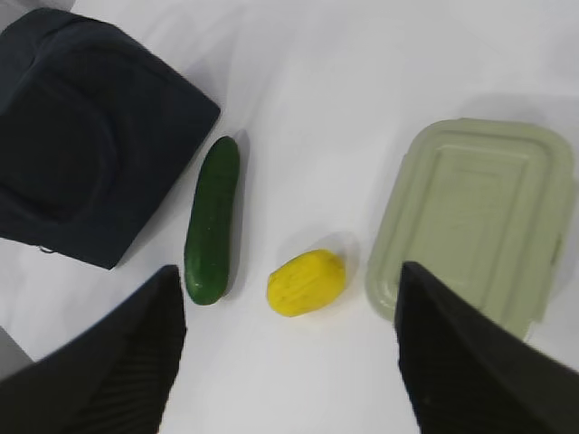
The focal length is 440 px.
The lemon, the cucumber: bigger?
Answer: The cucumber
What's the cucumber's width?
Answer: 0.04 m
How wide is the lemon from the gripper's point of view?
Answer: 0.04 m
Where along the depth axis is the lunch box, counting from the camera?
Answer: 0.27 m
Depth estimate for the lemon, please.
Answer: 0.34 m
